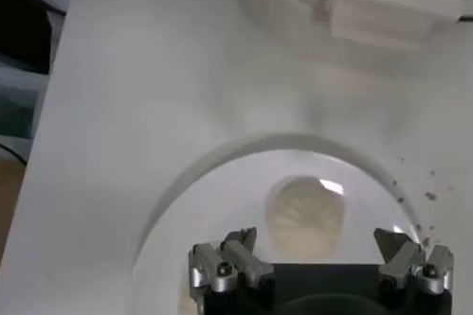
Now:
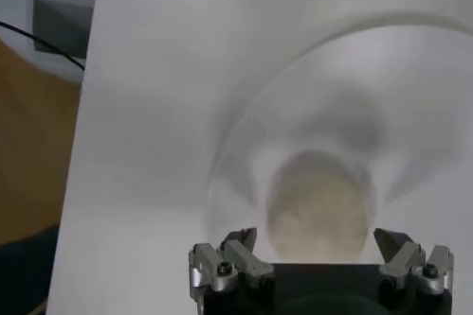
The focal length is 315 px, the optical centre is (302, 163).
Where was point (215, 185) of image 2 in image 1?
[135, 277]
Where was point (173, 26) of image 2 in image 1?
[104, 148]
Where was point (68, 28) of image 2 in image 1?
out of view
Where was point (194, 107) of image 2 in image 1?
[119, 211]
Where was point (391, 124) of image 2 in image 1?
[277, 217]
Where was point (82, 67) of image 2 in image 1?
[9, 144]
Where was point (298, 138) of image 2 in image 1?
[204, 233]
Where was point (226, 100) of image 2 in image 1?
[146, 205]
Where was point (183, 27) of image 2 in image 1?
[112, 149]
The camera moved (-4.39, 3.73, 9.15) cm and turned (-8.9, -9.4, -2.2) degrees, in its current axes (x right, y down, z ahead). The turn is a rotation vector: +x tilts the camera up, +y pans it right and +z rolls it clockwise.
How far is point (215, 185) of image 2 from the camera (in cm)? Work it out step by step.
Same point in image 1: (135, 277)
Lens distortion: small
Corrected for the turn = (135, 277) rotated by (8.9, 9.4, 2.2) degrees = (199, 214)
Parallax in y = 214 - 185 = 29 px
Pixels from centre = 214 - 163 = 51 px
Depth = (focal length * move down - pixels from centre * move ahead) / parallax = (315 * 3.73 - 51 * 9.15) / 29 = (1174.95 - 466.65) / 29 = 708.3 / 29 = 24.4 cm
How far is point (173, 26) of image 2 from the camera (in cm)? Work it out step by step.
Same point in image 1: (104, 148)
Lens distortion: small
Corrected for the turn = (104, 148) rotated by (8.9, 9.4, 2.2) degrees = (168, 95)
Parallax in y = 95 - 26 = 69 px
Pixels from centre = 95 - 163 = -68 px
Depth = (focal length * move down - pixels from centre * move ahead) / parallax = (315 * 3.73 - (-68) * 9.15) / 69 = (1174.95 - (-622.2)) / 69 = 1797.15 / 69 = 26.0 cm
